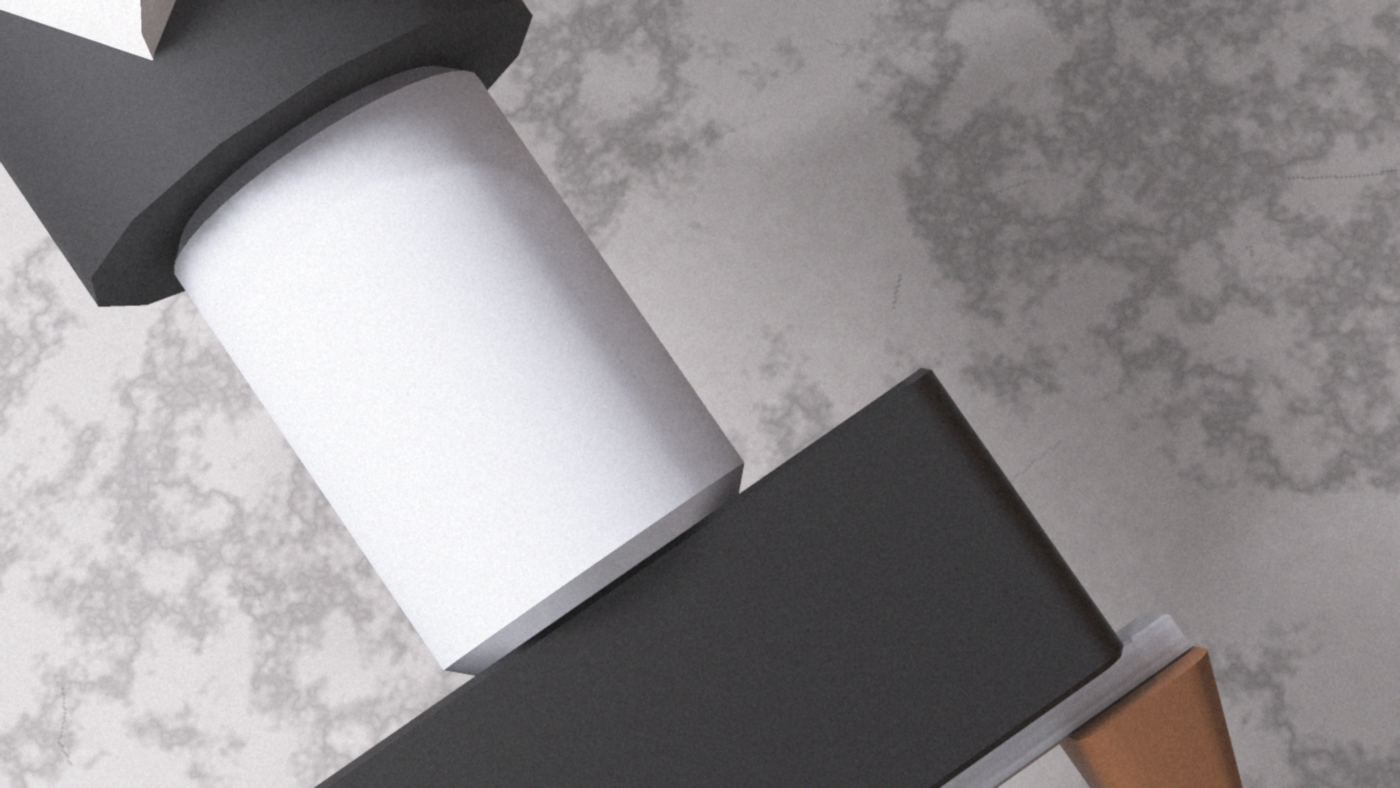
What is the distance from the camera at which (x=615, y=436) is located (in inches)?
10.71

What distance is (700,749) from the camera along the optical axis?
0.897ft

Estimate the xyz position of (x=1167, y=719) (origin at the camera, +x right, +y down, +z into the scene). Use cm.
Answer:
(6.0, 4.1, 27.7)

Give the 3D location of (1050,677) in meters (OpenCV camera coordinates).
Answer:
(0.044, 0.036, 0.275)

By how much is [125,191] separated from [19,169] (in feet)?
0.070

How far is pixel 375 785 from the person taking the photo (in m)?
0.272

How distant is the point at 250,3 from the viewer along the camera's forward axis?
262 millimetres

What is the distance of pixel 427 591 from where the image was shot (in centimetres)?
27.6

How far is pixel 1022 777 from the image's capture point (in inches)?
16.27

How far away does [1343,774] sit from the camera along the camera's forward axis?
404mm

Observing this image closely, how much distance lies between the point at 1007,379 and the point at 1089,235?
3.5 centimetres

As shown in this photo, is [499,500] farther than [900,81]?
No

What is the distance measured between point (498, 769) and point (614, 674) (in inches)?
0.74

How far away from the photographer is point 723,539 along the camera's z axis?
27.5 cm

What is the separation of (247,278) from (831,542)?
81 mm

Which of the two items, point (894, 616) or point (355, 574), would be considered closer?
point (894, 616)

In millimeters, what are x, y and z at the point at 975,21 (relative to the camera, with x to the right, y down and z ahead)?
(59, -79, 463)

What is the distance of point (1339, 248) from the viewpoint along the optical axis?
0.435m

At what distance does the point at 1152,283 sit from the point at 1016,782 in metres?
0.104

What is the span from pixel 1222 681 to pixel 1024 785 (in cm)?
4.2
